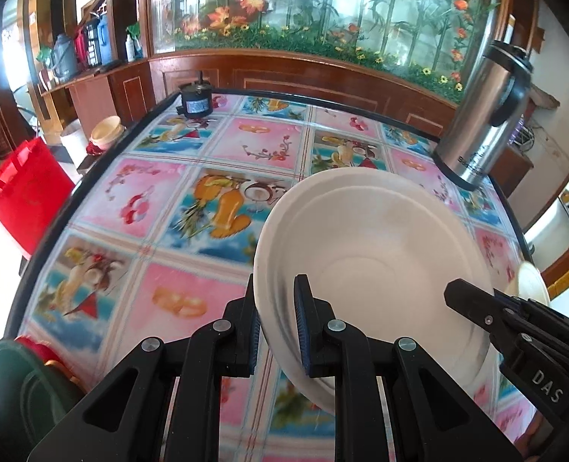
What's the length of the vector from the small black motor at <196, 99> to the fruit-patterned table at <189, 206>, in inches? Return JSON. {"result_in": 8.8}
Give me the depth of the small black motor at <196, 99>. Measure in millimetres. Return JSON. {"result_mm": 341}
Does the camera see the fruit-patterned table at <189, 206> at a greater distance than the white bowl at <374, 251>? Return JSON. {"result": true}
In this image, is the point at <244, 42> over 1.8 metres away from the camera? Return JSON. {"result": false}
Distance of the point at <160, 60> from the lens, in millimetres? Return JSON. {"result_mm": 839}
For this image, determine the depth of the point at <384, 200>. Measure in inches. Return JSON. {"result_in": 6.0}
